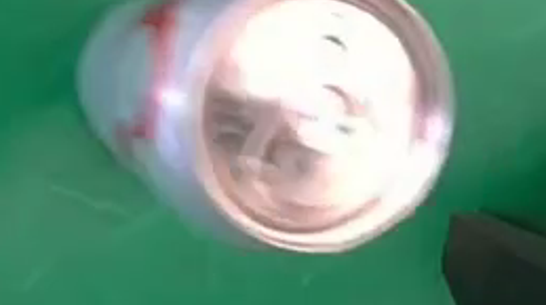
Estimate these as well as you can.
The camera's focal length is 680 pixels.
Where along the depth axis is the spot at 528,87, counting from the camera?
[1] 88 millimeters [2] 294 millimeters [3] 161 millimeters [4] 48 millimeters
[2] 294 millimeters
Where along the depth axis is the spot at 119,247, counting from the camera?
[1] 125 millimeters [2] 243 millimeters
[2] 243 millimeters
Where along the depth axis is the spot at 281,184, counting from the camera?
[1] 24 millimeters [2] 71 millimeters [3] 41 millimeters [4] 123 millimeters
[4] 123 millimeters
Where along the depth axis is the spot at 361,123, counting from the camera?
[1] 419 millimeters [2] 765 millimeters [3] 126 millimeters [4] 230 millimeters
[3] 126 millimeters
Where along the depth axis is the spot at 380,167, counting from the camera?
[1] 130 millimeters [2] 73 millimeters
[1] 130 millimeters
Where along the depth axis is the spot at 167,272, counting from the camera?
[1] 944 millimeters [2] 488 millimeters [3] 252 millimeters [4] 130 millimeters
[3] 252 millimeters
